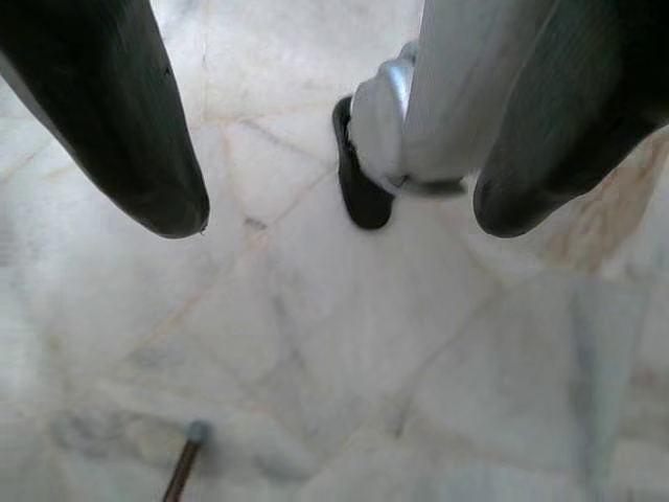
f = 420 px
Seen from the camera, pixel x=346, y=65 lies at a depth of 583 millimeters.
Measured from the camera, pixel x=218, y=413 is 590 millimeters away.
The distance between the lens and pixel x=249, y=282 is 590 millimeters.
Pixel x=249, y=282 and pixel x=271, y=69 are 299 millimeters apart.
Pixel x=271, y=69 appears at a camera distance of 577 millimeters.
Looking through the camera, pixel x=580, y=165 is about 71 millimeters away.
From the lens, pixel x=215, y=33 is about 572 millimeters away.
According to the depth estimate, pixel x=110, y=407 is 580 millimeters from the camera.
